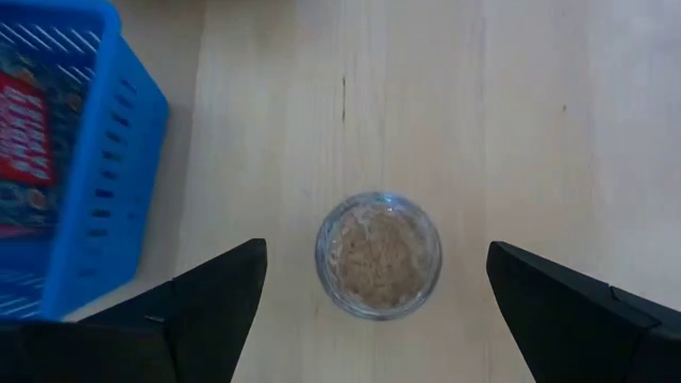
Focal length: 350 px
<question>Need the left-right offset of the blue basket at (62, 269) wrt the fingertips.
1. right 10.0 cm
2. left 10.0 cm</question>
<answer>2</answer>
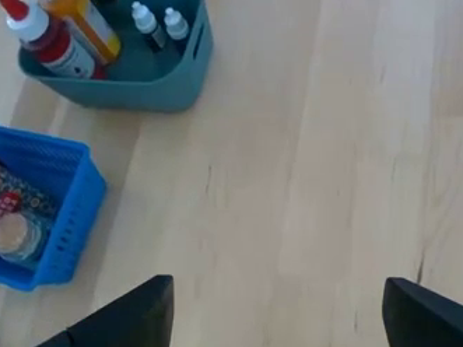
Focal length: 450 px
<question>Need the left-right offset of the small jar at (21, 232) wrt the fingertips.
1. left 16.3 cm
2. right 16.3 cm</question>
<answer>1</answer>
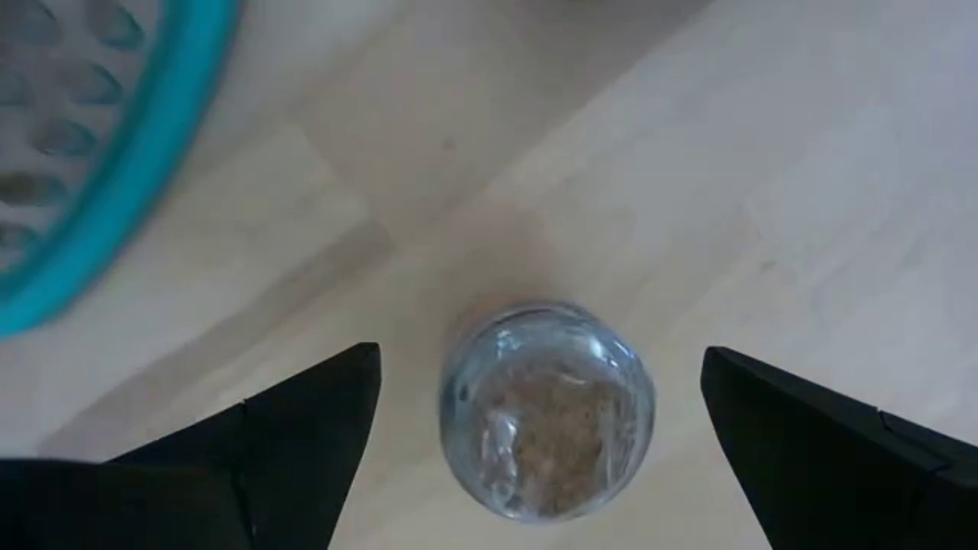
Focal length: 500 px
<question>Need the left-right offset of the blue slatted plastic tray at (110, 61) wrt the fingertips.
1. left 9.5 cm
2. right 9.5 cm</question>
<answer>1</answer>
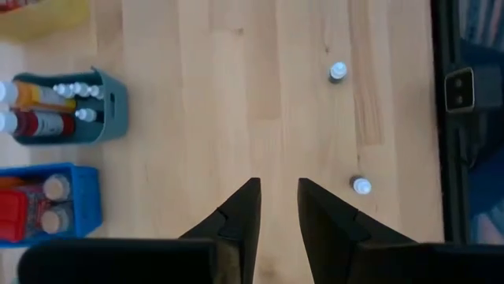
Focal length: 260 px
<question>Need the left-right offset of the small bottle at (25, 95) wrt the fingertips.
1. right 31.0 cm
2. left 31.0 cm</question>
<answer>2</answer>
